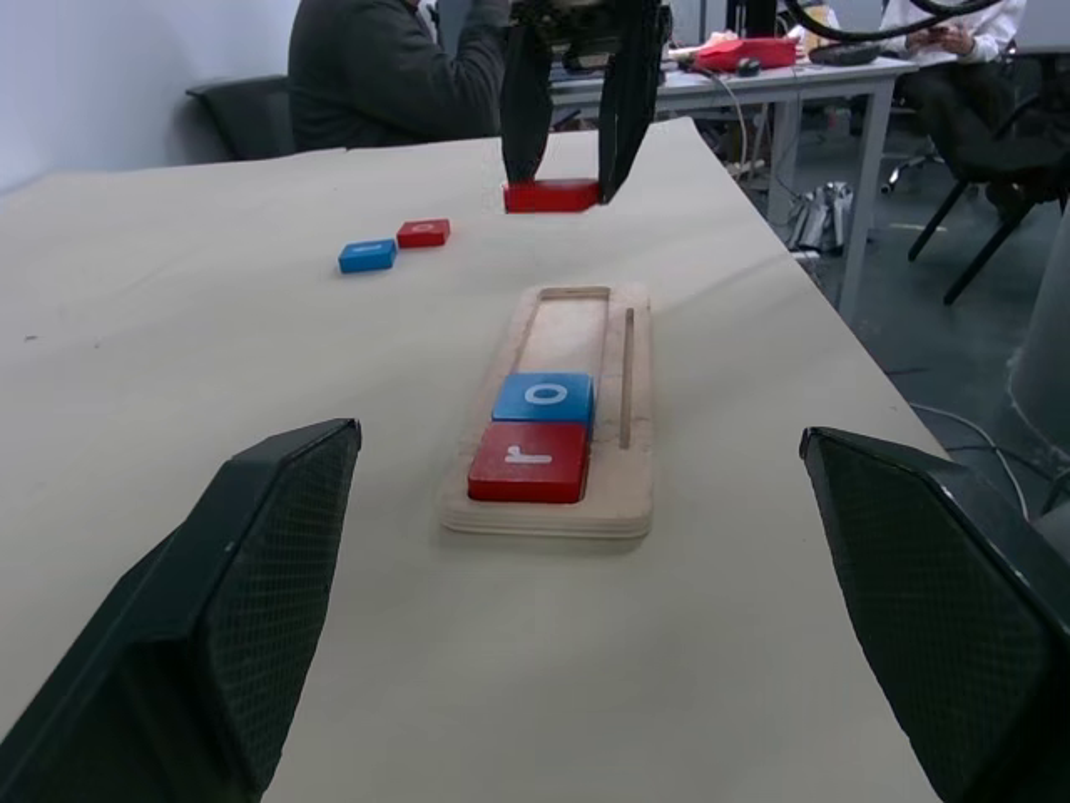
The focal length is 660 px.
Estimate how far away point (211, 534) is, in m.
0.065
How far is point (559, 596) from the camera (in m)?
0.159
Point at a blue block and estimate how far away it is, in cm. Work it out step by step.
Pixel: (366, 255)
Edge pixels: (337, 260), (395, 252)
Span in pixels = √((395 - 337)² + (260 - 252)²) = 59 px
Physical span ≈ 3.4 cm
Distance from the camera = focal length · physical span / span in pixels = 660 · 3.4 / 59 = 38.0 cm
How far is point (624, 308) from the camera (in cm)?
28.4
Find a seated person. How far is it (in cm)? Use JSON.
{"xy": [393, 71], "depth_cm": 88.8}
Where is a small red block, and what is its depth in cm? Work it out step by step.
Pixel: (423, 231)
Edge pixels: (396, 236), (448, 231)
Span in pixels = √((448 - 396)² + (236 - 231)²) = 52 px
Physical span ≈ 3.2 cm
Distance from the camera = focal length · physical span / span in pixels = 660 · 3.2 / 52 = 40.6 cm
